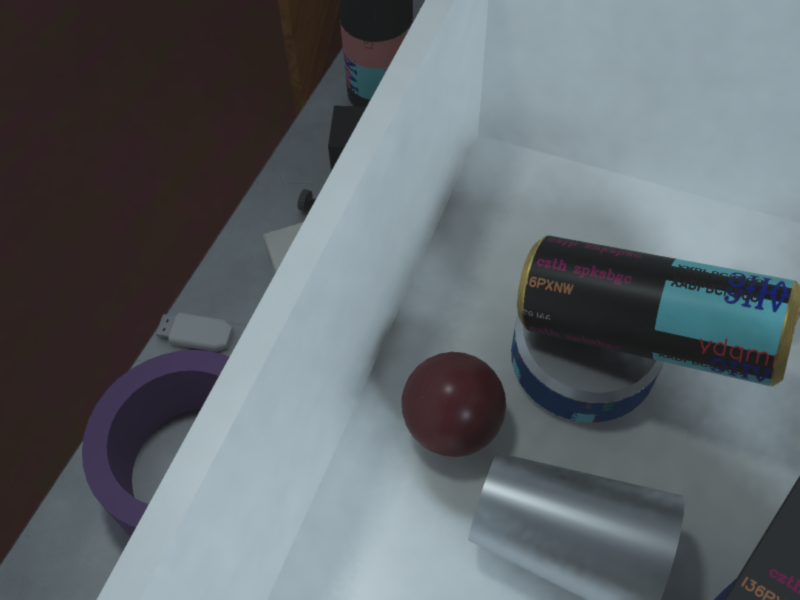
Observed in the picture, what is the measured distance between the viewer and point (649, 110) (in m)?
0.557

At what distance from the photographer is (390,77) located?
43.2cm

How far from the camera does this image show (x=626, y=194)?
0.602m

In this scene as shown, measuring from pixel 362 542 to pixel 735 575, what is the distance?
19.4 centimetres

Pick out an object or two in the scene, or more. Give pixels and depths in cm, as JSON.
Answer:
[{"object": "plug", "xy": [195, 331], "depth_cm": 54.8}, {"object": "cup", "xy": [579, 528], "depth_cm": 42.4}]

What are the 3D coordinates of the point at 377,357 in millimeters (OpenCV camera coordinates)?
(-13, 34, 542)

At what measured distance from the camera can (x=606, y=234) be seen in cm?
58.6

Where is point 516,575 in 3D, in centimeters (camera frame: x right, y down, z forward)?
(6.1, 14.3, 47.2)

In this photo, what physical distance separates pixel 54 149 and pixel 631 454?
1201mm

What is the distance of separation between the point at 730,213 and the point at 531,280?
0.198 metres

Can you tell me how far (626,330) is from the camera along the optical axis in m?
0.453

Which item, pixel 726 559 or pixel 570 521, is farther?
pixel 726 559

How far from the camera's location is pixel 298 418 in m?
0.421

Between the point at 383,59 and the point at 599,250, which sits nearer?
the point at 599,250

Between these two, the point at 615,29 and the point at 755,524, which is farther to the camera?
the point at 615,29

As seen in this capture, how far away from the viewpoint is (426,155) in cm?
50.4

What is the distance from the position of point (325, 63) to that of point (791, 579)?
135.1cm

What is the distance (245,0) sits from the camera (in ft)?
5.312
